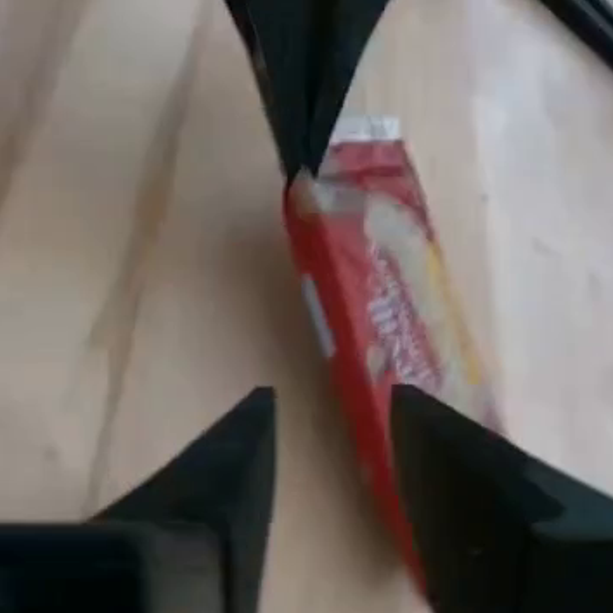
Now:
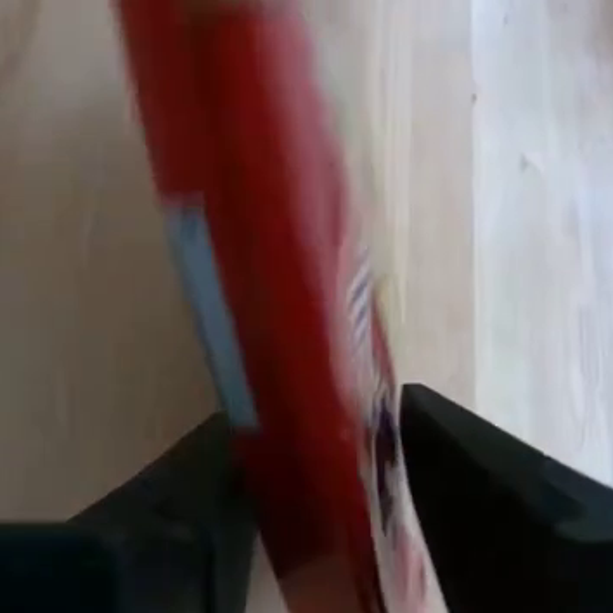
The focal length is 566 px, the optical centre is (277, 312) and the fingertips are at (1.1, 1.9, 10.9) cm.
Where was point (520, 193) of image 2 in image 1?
[537, 268]
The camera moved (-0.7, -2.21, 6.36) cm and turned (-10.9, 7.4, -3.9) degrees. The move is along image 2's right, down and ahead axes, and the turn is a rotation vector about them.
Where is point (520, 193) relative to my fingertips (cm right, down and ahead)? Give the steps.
Match in image 1: (537, 268)
Lens distortion: small
Corrected for the turn = (537, 268) rotated by (10.9, -7.4, 3.9) degrees = (465, 177)
Disparity in x = 465 - 520 = -55 px
Pixels from centre = 465 - 277 = 188 px
Depth = (focal length * move right - pixels from centre * move ahead) / disparity = (566 * (-0.7) - 188 * 6.36) / (-55) = (-396.2 - 1195.68) / (-55) = -1591.88 / (-55) = 28.9 cm
Right of the camera = (x - centre x) * depth / focal length = (520 - 277) * 28.9 / 566 = 12.4 cm
Down from the camera = (y - centre y) * depth / focal length = (193 - 312) * 28.9 / 566 = -6.1 cm
From the fingertips = (right, down, depth) - fingertips = (12.4, -6.1, 28.9) - (1.1, 1.9, 10.9) = (11.3, -8.0, 18.0) cm
Would closing now pinch that exact spot? no
